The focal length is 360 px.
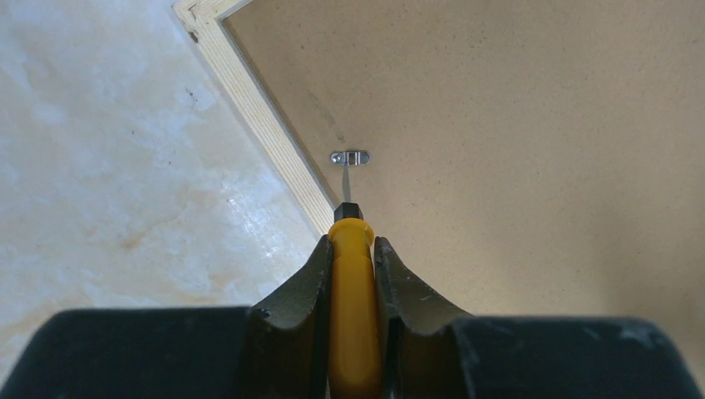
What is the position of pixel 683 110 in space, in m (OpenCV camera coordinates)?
(0.189, -0.052, 0.206)

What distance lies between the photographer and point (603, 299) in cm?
24.5

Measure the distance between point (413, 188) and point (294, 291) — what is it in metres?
0.14

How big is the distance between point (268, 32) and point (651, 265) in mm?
280

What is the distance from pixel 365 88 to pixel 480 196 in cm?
9.4

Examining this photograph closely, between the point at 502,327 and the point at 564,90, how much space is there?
0.21 metres

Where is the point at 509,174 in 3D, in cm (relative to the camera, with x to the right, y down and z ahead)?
(9.0, -1.5, 21.4)

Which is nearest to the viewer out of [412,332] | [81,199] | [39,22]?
[412,332]

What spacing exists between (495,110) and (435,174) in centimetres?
4.9

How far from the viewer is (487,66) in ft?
0.64

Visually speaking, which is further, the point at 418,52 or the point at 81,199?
the point at 81,199

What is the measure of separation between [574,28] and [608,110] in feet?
0.17

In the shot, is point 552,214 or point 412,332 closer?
point 412,332

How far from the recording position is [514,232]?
8.91 inches

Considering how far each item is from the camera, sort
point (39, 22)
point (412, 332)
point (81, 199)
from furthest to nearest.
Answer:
point (81, 199) > point (39, 22) > point (412, 332)

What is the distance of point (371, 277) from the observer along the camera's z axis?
0.367 feet

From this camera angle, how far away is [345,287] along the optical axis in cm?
10.7

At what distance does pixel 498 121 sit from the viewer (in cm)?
20.4

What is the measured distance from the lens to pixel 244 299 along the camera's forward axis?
243 millimetres

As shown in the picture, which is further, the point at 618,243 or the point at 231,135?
the point at 618,243

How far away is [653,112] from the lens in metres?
0.21

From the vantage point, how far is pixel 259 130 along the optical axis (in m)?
0.19

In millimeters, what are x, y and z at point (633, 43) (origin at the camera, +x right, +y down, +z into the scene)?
(150, -85, 194)
